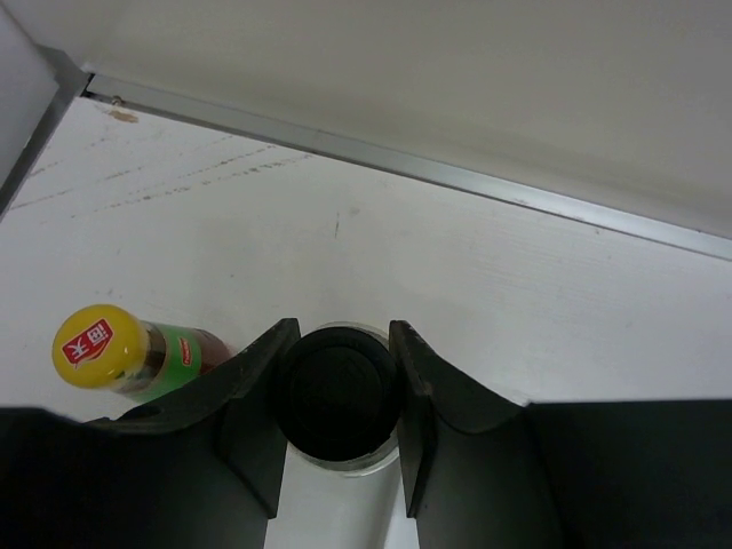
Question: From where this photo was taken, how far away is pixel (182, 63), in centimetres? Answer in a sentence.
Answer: Seen from the camera, pixel (182, 63) lies at a depth of 40.3 cm.

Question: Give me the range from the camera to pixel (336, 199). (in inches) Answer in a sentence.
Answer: From the viewpoint of this photo, pixel (336, 199) is 15.7 in away.

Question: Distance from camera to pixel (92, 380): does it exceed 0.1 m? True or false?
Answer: true

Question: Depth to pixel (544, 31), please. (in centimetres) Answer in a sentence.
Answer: Pixel (544, 31) lies at roughly 26.6 cm from the camera.

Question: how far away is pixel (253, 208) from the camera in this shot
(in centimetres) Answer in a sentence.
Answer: Measured from the camera, pixel (253, 208) is 39.7 cm away.

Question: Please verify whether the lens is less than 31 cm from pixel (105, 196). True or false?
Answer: false

